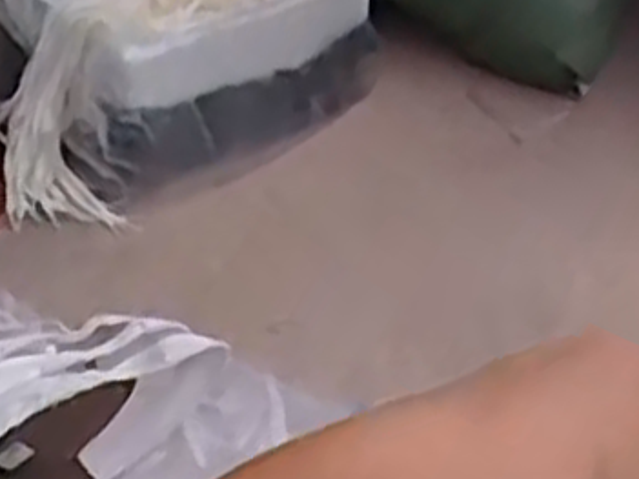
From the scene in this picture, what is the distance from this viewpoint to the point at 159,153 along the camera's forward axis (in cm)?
126.1

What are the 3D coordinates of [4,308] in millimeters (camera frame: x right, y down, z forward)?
(-270, 59, 1105)

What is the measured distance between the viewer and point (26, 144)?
130.1 centimetres

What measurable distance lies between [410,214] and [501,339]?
0.554 ft

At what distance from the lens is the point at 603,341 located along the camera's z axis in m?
0.320

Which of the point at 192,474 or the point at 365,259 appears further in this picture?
the point at 365,259

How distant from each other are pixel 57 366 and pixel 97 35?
42.2 centimetres

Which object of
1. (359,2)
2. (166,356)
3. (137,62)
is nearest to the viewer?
(166,356)

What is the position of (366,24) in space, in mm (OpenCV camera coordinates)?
(51, -231, 1393)

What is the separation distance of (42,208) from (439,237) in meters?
0.418

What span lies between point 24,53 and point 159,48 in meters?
0.160

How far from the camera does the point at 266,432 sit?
103.7 cm

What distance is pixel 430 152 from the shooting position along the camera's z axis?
1.428m

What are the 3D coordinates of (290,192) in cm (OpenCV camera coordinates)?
(-3.1, -5.0, 137.2)

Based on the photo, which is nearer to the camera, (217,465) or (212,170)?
(217,465)

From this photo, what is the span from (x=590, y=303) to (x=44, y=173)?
0.569 meters

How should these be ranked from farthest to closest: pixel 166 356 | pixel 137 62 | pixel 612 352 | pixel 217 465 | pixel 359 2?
1. pixel 359 2
2. pixel 137 62
3. pixel 217 465
4. pixel 166 356
5. pixel 612 352

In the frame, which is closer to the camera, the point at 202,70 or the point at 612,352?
the point at 612,352

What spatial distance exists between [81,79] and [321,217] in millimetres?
302

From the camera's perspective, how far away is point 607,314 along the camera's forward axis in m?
1.331

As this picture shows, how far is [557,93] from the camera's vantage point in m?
1.472

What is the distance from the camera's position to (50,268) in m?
1.273

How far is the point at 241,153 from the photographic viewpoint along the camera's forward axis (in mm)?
1346
